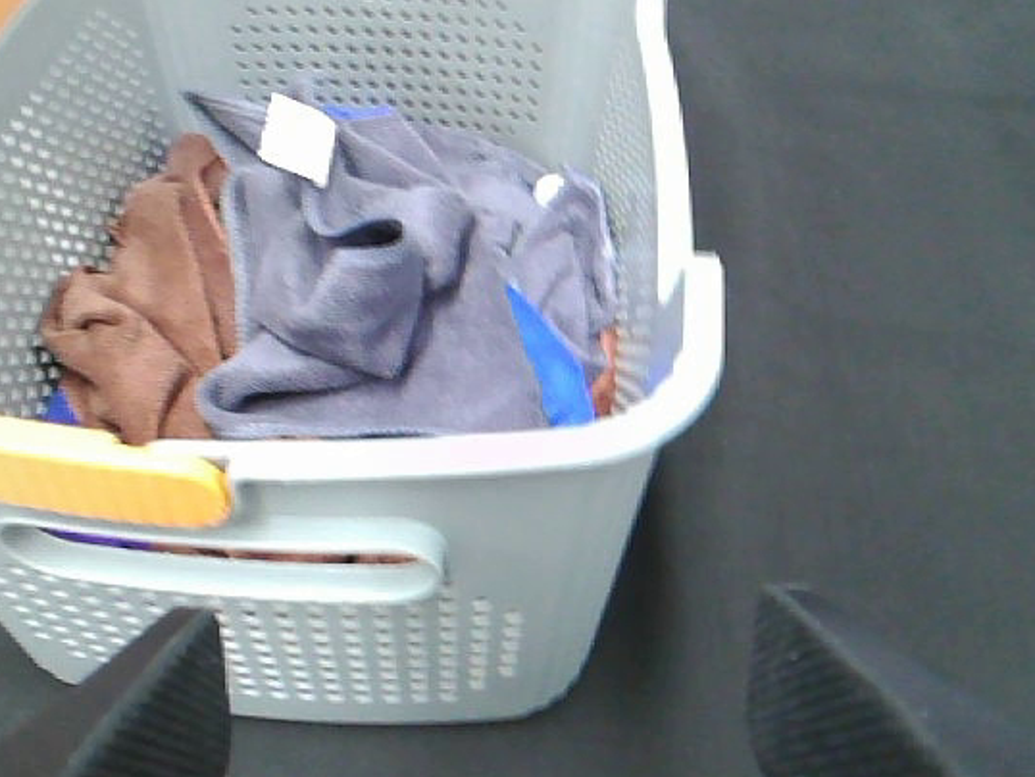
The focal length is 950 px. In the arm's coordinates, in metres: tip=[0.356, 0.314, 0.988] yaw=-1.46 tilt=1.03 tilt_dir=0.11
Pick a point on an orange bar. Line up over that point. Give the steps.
Orange bar: at (49, 470)
Going straight down, the gripper lands: below the image
Offset right in the image ≈ -0.096 m
Offset up in the image ≈ 0.076 m
Image right, in the arm's axes = (cos(yaw), sin(yaw)) = (cos(-1.46), sin(-1.46)) = (0.111, -0.994)
Image up, in the arm's axes = (-sin(yaw), cos(yaw)) = (0.994, 0.111)
Move = offset right × image right + offset up × image up = -0.096 × (0.111, -0.994) + 0.076 × (0.994, 0.111) = (0.065, 0.104) m
Target = tip + move = (0.356, 0.314) + (0.065, 0.104) = (0.421, 0.418) m
Distance to move = √(0.065² + 0.104²) = 0.123 m
Lined up already (within 0.02 m)? 0.123 ≥ 0.02, so no
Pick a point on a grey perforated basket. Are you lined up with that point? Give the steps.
Grey perforated basket: at (445, 518)
Going straight down, the gripper lands: below the image
Offset right in the image ≈ -0.005 m
Offset up in the image ≈ 0.081 m
Image right, in the arm's axes = (cos(yaw), sin(yaw)) = (cos(-1.46), sin(-1.46)) = (0.111, -0.994)
Image up, in the arm's axes = (-sin(yaw), cos(yaw)) = (0.994, 0.111)
Move = offset right × image right + offset up × image up = -0.005 × (0.111, -0.994) + 0.081 × (0.994, 0.111) = (0.080, 0.014) m
Target = tip + move = (0.356, 0.314) + (0.080, 0.014) = (0.436, 0.328) m
Distance to move = √(0.080² + 0.014²) = 0.081 m
Lined up (within 0.02 m)? 0.081 ≥ 0.02, so no
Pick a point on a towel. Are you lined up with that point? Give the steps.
Towel: at (383, 283)
Going straight down, the gripper lands: below the image
Offset right in the image ≈ -0.031 m
Offset up in the image ≈ 0.213 m
Image right, in the arm's axes = (cos(yaw), sin(yaw)) = (cos(-1.46), sin(-1.46)) = (0.111, -0.994)
Image up, in the arm's axes = (-sin(yaw), cos(yaw)) = (0.994, 0.111)
Move = offset right × image right + offset up × image up = -0.031 × (0.111, -0.994) + 0.213 × (0.994, 0.111) = (0.208, 0.054) m
Target = tip + move = (0.356, 0.314) + (0.208, 0.054) = (0.564, 0.368) m
Distance to move = √(0.208² + 0.054²) = 0.215 m
Lined up (within 0.02 m)? 0.215 ≥ 0.02, so no
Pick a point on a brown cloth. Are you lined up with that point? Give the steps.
Brown cloth: at (145, 312)
Going straight down, the gripper lands: below the image
Offset right in the image ≈ -0.140 m
Offset up in the image ≈ 0.245 m
Image right, in the arm's axes = (cos(yaw), sin(yaw)) = (cos(-1.46), sin(-1.46)) = (0.111, -0.994)
Image up, in the arm's axes = (-sin(yaw), cos(yaw)) = (0.994, 0.111)
Move = offset right × image right + offset up × image up = -0.140 × (0.111, -0.994) + 0.245 × (0.994, 0.111) = (0.228, 0.166) m
Target = tip + move = (0.356, 0.314) + (0.228, 0.166) = (0.584, 0.480) m
Distance to move = √(0.228² + 0.166²) = 0.282 m
Lined up (within 0.02 m)? 0.282 ≥ 0.02, so no
